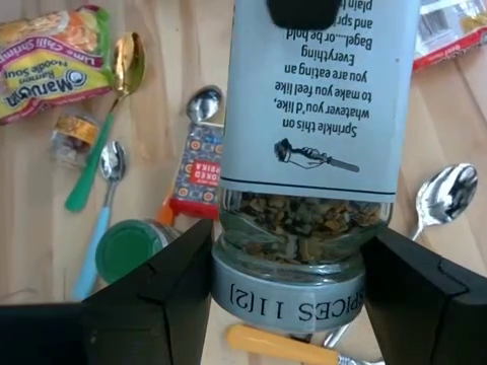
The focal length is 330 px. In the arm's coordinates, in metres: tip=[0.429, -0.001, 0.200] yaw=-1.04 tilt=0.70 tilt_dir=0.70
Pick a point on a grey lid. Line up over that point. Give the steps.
Grey lid: at (284, 302)
Going straight down, the gripper lands at: (290, 237)
Offset right in the picture ≈ -0.001 m
Offset up in the picture ≈ -0.019 m
Picture right, in the arm's axes = (cos(yaw), sin(yaw)) = (cos(-1.04), sin(-1.04)) = (0.506, -0.862)
Picture up, in the arm's axes = (-sin(yaw), cos(yaw)) = (0.862, 0.506)
Move = offset right · picture right + offset up · picture up = -0.001 · (0.506, -0.862) + (-0.019) · (0.862, 0.506) = (-0.017, -0.009) m
Goal = tip + move = (0.429, -0.001) + (-0.017, -0.009) = (0.412, -0.010) m
Length of the move = √((-0.017)² + (-0.009)²) = 0.019 m
Lined up before moving (within 0.02 m)? 0.019 < 0.02, so yes
